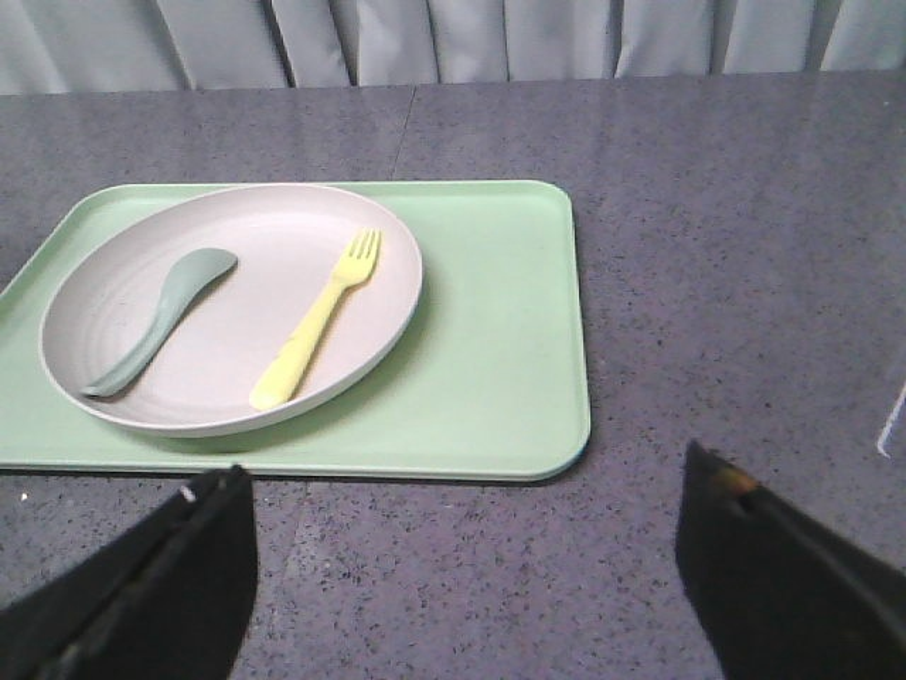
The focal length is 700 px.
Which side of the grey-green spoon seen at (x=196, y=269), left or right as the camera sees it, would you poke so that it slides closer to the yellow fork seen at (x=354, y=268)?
left
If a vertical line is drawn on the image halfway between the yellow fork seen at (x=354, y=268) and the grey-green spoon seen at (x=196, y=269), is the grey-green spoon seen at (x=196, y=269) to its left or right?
left
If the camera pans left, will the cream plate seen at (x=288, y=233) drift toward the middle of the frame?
yes
